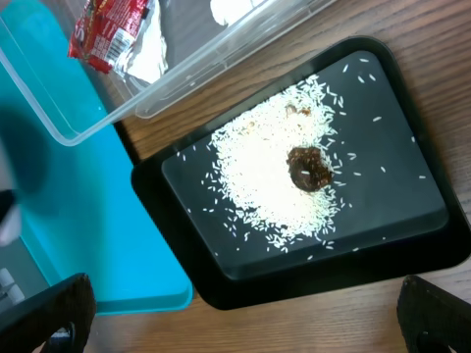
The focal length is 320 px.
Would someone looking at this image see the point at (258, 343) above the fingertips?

No

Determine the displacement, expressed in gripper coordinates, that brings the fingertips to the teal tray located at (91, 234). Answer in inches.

Left by 8.8 in, down by 7.8 in and forward by 12.2 in

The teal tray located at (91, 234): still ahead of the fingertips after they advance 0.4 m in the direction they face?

No

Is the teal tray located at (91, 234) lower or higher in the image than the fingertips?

Higher

